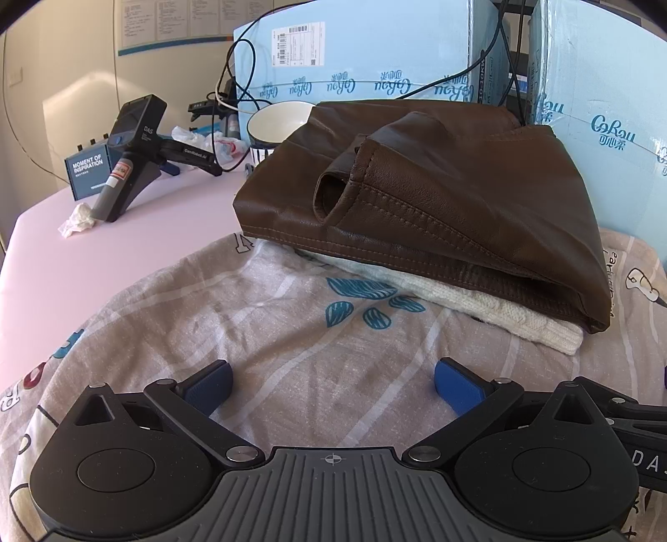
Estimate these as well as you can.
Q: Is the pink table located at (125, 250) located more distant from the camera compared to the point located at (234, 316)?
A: Yes
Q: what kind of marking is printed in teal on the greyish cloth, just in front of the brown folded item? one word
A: leaves
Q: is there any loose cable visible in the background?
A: yes, black cables
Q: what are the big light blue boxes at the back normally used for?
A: packing and storing things
